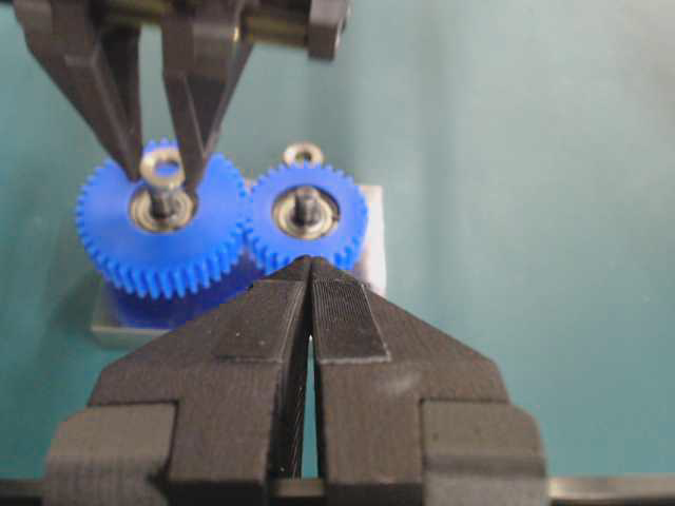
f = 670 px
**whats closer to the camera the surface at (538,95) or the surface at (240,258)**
The surface at (240,258)

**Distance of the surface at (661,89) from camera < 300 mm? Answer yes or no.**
No

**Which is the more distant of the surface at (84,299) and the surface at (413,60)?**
The surface at (413,60)

